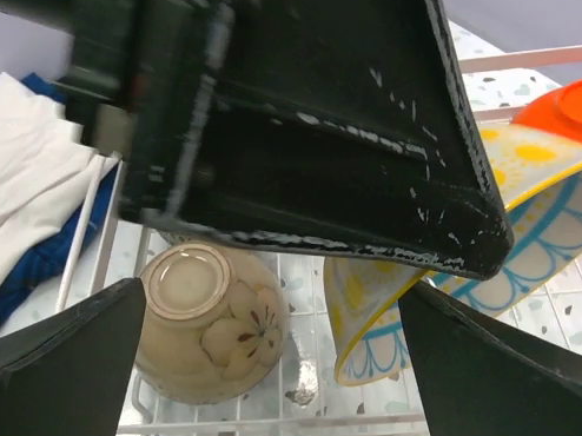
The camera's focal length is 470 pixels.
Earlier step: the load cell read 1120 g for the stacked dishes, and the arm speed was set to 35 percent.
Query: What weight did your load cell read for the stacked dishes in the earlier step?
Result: The load cell read 1120 g for the stacked dishes.
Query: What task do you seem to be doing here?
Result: I seem to be putting dishes into a rack or taking them out of it.
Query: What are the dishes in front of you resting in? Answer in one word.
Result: Rack
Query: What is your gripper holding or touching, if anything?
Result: A white and yellow dish with blue patterns
Query: what is distance between the dish rack at (240, 424) and the tan bowl at (205, 322)
In cm, please. Number only.
Result: 10.3
